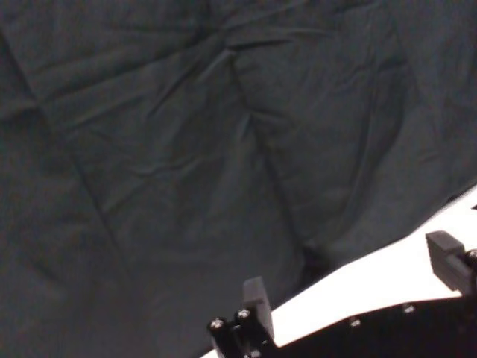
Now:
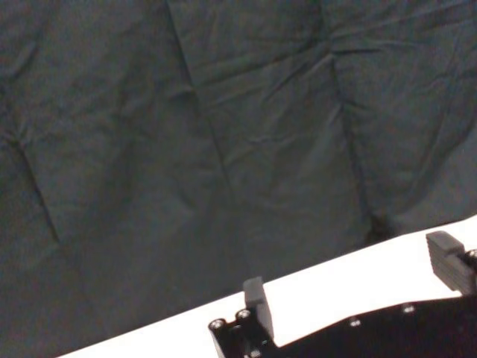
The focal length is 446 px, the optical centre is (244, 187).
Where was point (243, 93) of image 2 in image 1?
[117, 106]
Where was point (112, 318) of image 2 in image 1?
out of view
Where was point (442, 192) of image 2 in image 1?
[380, 207]
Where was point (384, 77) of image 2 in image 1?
[297, 75]
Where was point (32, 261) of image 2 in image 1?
out of view
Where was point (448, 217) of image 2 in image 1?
[389, 236]
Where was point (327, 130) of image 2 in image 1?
[238, 147]
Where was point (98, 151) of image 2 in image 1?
out of view
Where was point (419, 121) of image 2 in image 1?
[344, 125]
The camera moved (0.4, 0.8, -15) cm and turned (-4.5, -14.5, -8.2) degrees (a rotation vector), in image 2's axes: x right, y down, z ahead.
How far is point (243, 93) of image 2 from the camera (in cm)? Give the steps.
Same point in image 1: (117, 106)
Lens distortion: small
Without the rotation = (117, 106) rotated by (4.5, 14.5, 8.2) degrees = (247, 64)
Parallax in y = 64 − 93 = -29 px
Pixels from centre = 64 − 187 = -123 px
Depth = (focal length × move down − pixels from centre × move ahead) ÷ parallax = (446 × 0.8 − (-123) × (-15)) ÷ (-29) = (356.8 − 1845) ÷ (-29) = -1488.2 ÷ (-29) = 51.3 cm
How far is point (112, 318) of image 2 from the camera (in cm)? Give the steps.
Same point in image 1: out of view, so can't triangulate
Estimated depth ≈ 55.1 cm
